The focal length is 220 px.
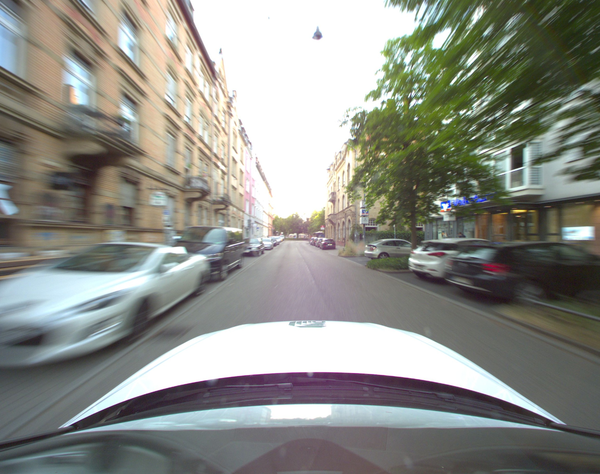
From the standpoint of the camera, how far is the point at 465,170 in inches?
362

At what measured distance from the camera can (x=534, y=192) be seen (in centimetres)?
1134

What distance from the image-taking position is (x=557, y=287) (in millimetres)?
4958

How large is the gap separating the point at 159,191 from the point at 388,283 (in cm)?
1147

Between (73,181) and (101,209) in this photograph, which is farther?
(101,209)

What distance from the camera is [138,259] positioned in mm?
4990

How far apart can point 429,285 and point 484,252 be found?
191cm

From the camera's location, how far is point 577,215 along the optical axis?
10.2 meters

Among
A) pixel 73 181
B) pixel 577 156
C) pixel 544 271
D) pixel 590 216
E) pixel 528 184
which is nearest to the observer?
pixel 544 271

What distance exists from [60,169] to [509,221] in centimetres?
1958

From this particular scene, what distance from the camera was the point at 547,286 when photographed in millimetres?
4859

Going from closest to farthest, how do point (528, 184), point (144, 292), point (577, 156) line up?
point (144, 292), point (577, 156), point (528, 184)

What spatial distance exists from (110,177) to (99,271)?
776 centimetres

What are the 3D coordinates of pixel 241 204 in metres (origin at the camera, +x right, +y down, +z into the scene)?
(-8.97, -4.32, 31.98)

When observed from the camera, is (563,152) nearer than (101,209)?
Yes

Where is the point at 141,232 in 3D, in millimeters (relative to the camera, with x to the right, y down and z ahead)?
(-7765, -133, 10688)

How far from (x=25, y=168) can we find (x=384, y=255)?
1486 centimetres

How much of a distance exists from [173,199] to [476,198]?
1615 centimetres

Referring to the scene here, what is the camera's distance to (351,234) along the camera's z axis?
2825 centimetres

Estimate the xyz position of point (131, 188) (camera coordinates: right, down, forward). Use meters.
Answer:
(-7.95, -2.12, 10.34)

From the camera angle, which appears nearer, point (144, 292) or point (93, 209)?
point (144, 292)

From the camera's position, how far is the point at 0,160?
5.69m

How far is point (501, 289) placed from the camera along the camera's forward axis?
4781 mm
